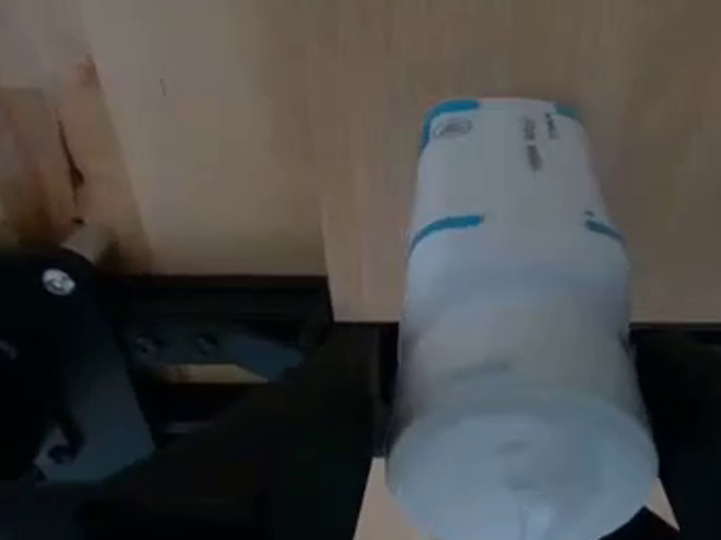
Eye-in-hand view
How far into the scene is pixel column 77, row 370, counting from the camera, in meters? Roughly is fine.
0.25 meters
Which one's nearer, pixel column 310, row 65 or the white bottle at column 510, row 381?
The white bottle at column 510, row 381
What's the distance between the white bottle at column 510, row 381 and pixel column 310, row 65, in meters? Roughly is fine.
0.09 meters
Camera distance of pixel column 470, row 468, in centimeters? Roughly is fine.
9 centimeters
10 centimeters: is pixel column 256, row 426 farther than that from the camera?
Nope
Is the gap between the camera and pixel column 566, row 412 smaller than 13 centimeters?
Yep
